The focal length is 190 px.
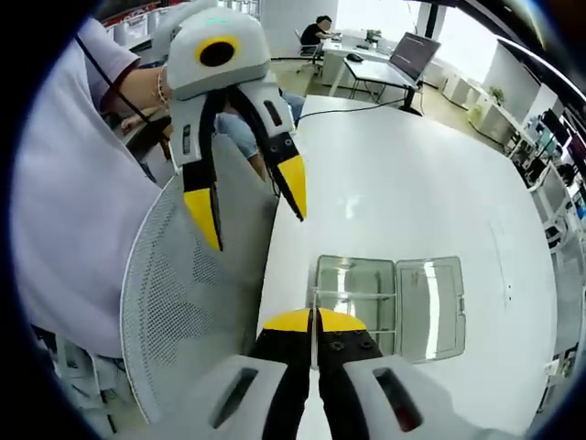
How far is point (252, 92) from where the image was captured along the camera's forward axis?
12.5 centimetres

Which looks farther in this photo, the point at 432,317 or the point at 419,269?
the point at 419,269

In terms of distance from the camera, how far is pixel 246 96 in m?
0.124

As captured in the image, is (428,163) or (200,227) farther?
(428,163)

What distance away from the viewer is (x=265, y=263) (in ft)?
1.150

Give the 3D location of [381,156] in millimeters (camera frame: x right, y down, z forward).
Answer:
(192, -175, 455)

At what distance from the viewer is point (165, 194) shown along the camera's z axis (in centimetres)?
19.3

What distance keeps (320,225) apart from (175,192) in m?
0.247

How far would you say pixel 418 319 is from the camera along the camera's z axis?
22.9cm

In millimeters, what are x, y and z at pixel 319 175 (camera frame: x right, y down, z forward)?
(25, -104, 407)

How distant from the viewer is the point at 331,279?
30.0cm

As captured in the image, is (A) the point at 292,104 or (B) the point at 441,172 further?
(A) the point at 292,104

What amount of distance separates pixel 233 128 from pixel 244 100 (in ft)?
2.858

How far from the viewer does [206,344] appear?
21.2cm

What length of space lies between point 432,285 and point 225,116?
1113 mm

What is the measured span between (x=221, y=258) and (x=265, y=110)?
0.750ft

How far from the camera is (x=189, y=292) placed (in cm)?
21.7

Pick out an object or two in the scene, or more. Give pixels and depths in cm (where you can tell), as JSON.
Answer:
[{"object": "grey mesh chair", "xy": [183, 302]}, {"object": "divider", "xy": [314, 300]}, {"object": "laptop", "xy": [412, 55]}, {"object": "fixture", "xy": [354, 292], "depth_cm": 29.0}]
